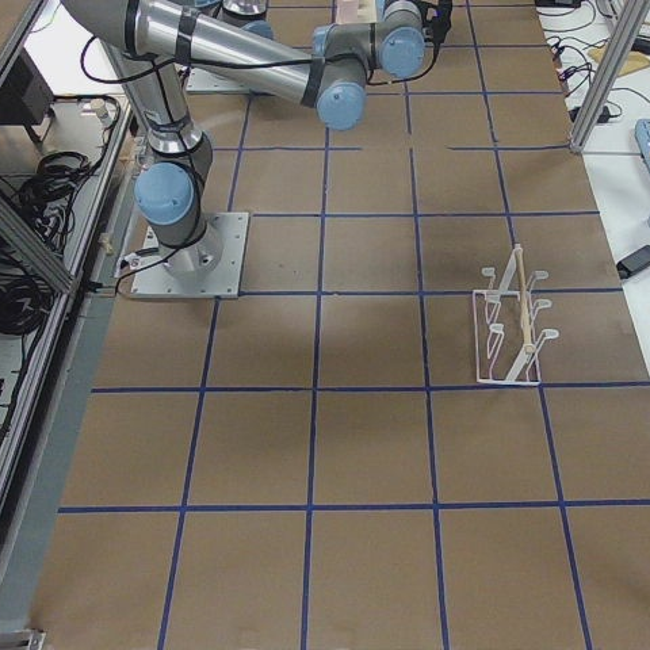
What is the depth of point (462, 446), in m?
0.999
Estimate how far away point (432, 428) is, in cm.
101.8
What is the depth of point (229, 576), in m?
0.888
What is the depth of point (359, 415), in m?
1.034
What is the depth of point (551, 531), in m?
0.917
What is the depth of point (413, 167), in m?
1.386
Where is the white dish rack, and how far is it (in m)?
(511, 343), 1.107 m
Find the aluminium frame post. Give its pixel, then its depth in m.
(626, 30), 1.107 m
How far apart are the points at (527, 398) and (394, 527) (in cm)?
37.9
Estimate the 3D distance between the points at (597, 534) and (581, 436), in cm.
18.1
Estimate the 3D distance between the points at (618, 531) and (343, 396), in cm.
57.6
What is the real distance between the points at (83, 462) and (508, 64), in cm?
162.2
